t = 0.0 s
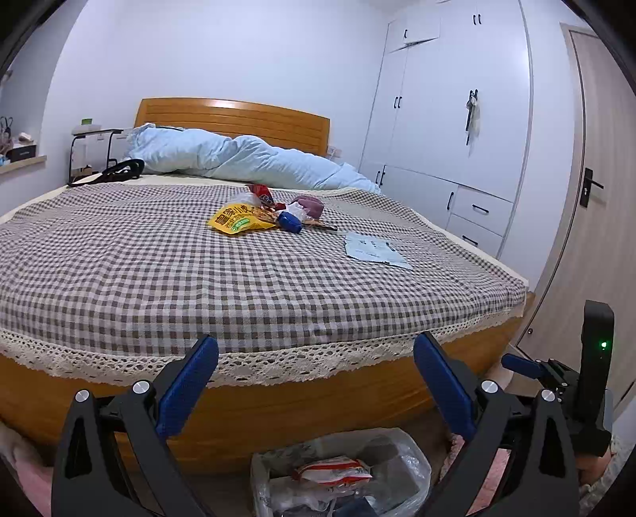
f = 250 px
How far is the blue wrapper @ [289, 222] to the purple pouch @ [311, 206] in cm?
13.6 cm
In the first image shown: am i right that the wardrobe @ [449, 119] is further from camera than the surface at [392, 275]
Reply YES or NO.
YES
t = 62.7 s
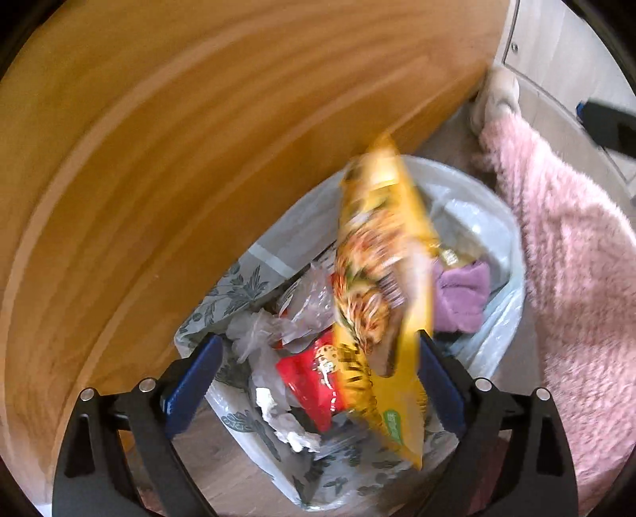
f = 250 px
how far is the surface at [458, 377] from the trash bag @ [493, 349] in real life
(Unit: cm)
11.8 cm
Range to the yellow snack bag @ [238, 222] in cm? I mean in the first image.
37.6 cm
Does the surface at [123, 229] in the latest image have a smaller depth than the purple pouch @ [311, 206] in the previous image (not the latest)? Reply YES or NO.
YES
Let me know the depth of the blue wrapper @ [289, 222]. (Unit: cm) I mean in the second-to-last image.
45.4 cm
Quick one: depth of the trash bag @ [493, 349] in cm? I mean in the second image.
14.7 cm
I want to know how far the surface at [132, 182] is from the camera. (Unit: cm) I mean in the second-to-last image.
78.7 cm
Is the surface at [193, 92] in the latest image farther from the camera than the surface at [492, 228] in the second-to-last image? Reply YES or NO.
NO
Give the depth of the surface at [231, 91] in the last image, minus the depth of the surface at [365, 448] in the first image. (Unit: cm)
-30.0 cm
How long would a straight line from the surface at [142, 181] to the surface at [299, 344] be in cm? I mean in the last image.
16.8 cm
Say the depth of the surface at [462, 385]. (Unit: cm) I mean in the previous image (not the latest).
6.7 cm
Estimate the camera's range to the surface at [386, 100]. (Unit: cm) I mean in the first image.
189.6 cm
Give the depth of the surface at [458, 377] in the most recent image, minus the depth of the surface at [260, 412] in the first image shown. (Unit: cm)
-16.9 cm
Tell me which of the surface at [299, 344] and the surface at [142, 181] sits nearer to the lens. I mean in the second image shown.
the surface at [142, 181]
